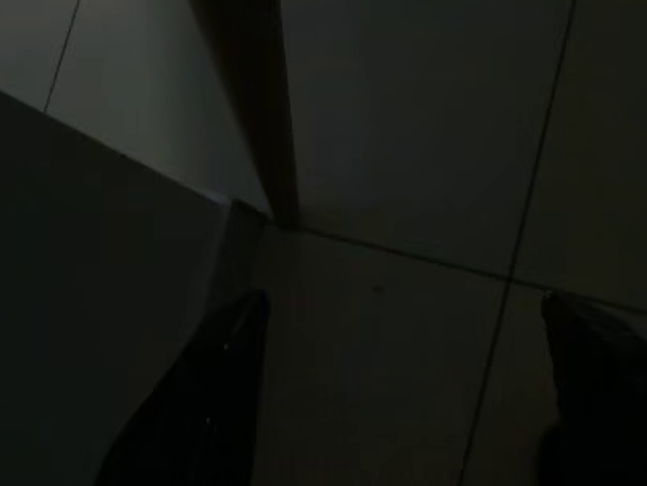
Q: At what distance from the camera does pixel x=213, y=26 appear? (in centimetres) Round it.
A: about 33 cm
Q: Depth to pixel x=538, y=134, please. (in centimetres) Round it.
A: about 64 cm
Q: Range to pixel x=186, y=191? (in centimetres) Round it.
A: about 54 cm
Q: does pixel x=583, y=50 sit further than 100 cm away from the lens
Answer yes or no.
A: no
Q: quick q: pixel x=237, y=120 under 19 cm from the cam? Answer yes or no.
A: no
